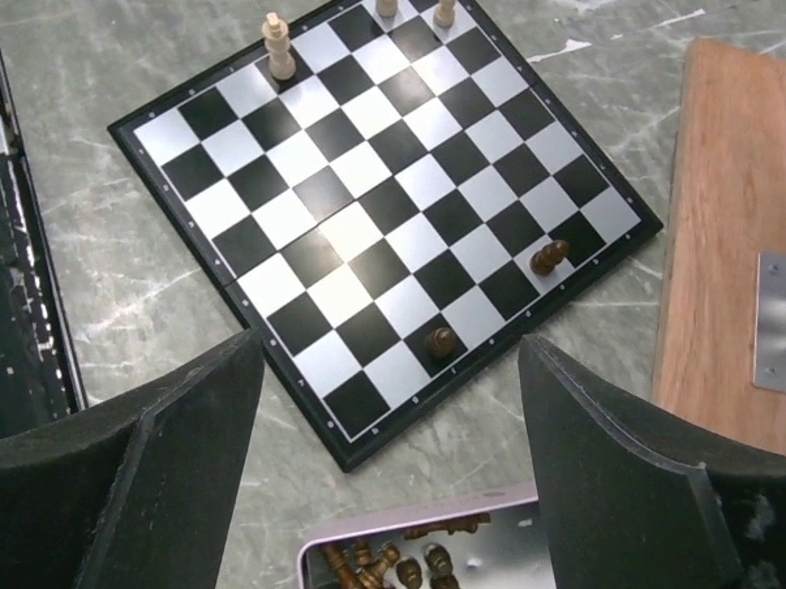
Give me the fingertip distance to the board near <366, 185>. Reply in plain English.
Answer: The fingertips are 25.7 centimetres from the board near <366, 185>.
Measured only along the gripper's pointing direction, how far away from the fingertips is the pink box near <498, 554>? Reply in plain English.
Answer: 1.5 centimetres ahead.
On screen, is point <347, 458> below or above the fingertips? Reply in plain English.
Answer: Point <347, 458> appears below the fingertips in the photo.
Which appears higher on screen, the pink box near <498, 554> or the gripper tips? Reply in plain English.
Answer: In the 2D image, the gripper tips appear higher than the pink box near <498, 554>.
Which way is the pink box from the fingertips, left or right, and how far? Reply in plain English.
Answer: My estimate is 6.2 centimetres right.
